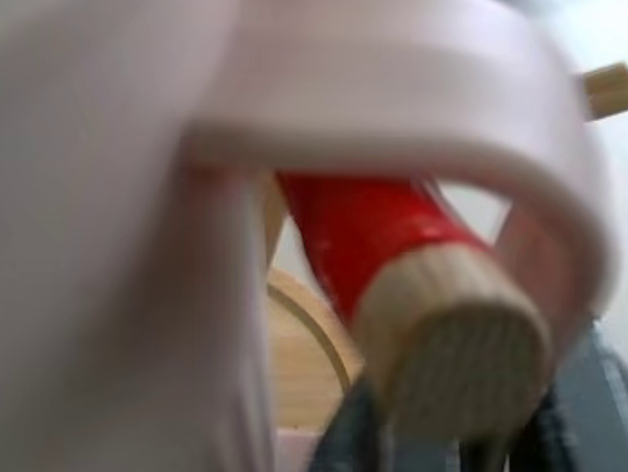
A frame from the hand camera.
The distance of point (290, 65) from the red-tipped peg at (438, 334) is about 2.6 cm.
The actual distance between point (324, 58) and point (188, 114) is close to 1.3 cm.
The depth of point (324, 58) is 6.1 cm.
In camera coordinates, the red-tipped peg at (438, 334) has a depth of 5.3 cm.
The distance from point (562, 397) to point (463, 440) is 1.1 cm.
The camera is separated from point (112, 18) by 6.2 cm.
